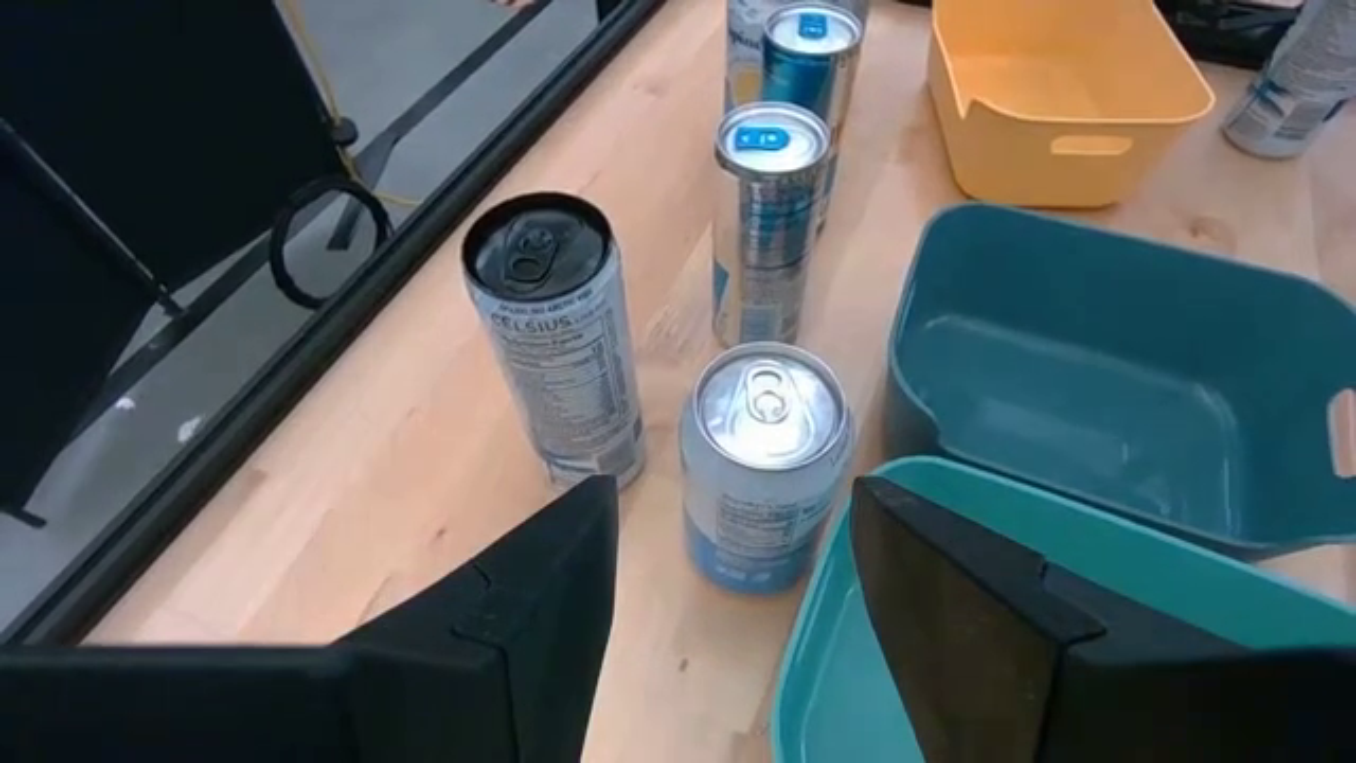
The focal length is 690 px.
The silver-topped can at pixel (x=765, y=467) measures 6 centimetres across.
